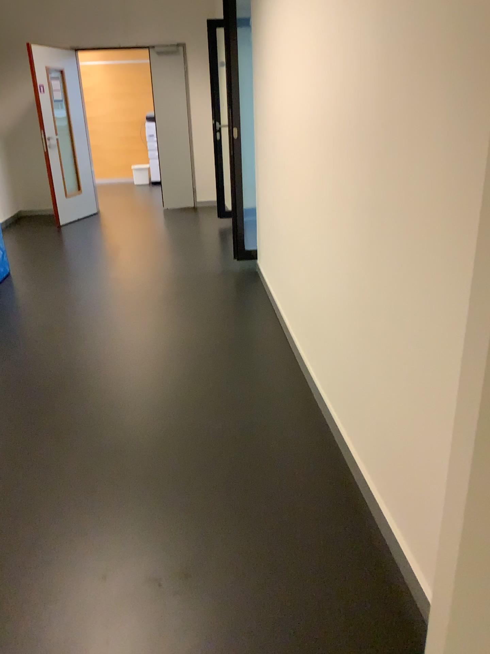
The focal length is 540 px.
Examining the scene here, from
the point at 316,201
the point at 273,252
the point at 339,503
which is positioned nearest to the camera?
the point at 339,503

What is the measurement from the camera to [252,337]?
10.5 ft

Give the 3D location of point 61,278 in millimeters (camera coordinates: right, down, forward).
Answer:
(-1492, -338, 4426)

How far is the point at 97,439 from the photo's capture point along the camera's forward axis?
7.43 ft

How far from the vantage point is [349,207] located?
186 centimetres

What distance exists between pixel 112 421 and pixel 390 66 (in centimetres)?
176

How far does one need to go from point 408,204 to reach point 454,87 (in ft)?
1.07

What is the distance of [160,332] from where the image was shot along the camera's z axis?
3.30m

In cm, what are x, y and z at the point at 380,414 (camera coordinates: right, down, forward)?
(42, 29, 167)

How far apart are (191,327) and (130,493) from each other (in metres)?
1.54

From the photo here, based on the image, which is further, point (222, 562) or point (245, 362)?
point (245, 362)

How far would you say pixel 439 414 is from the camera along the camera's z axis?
125 centimetres

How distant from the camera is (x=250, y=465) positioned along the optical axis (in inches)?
81.4

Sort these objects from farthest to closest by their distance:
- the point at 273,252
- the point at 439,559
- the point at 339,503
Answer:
1. the point at 273,252
2. the point at 339,503
3. the point at 439,559

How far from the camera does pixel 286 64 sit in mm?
2701

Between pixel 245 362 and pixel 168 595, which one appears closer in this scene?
pixel 168 595

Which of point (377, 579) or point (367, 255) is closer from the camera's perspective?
point (377, 579)

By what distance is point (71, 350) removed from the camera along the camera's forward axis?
3104 millimetres

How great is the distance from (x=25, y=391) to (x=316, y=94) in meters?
1.93

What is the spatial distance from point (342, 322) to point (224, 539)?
34.4 inches

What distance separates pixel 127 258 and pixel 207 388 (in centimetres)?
265

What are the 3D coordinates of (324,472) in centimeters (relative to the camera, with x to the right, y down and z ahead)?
(30, 56, 200)

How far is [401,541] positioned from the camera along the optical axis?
5.06 ft
